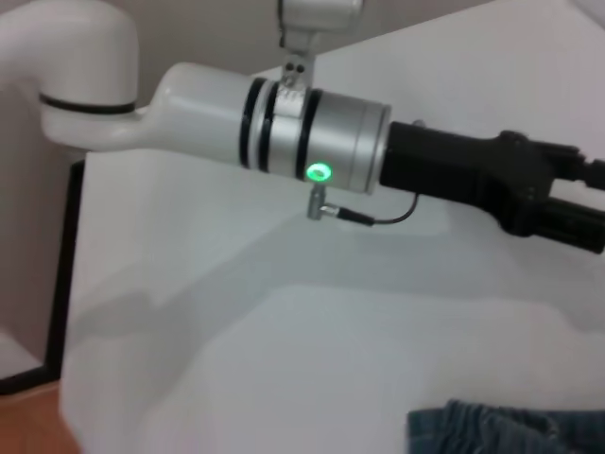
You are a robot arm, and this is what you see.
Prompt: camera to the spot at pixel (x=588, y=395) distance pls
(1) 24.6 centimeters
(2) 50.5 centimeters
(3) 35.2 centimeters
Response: 3

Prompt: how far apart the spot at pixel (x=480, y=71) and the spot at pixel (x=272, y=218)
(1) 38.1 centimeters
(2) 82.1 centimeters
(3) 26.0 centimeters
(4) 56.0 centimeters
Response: 3

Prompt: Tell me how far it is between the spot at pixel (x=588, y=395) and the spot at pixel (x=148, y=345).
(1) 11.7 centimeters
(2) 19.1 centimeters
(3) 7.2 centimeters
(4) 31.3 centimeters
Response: 4

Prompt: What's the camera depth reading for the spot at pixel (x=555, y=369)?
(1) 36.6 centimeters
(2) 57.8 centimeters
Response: 1

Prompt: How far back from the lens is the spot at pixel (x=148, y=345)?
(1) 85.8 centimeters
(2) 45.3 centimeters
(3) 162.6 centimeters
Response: 2

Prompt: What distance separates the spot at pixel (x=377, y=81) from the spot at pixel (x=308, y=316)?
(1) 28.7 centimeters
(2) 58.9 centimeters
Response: 1

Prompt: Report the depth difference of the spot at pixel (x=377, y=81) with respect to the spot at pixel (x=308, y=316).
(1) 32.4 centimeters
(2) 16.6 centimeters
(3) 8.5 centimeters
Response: 2

